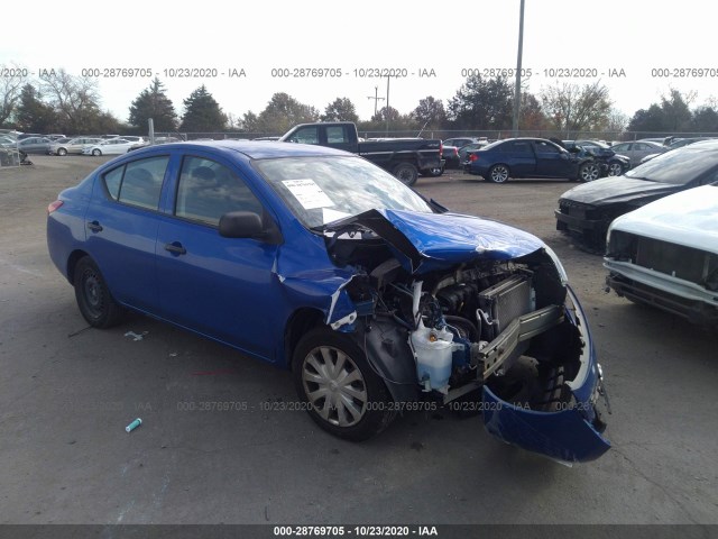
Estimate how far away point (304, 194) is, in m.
3.67
